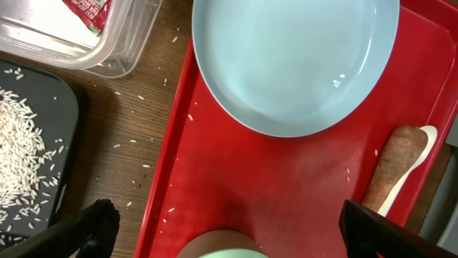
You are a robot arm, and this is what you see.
> Looking down the gripper's axis, how far ahead of the tips is the red-and-white wrapper at (89, 11)?
12.5 centimetres
> Work out how much the end effector should move sideways and vertically to point at the red-and-white wrapper at (89, 11).
Left by 10.5 centimetres and up by 7.6 centimetres
